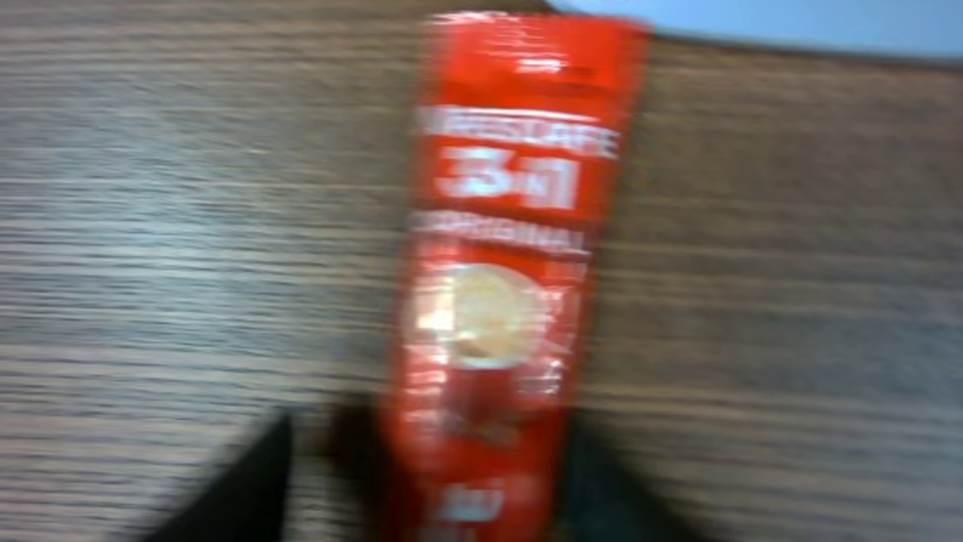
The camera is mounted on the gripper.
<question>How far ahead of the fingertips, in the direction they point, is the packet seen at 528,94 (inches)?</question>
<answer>1.1 inches</answer>
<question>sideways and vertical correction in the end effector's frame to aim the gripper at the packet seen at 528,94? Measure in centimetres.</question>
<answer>1.8 centimetres to the right, then 5.1 centimetres up</answer>
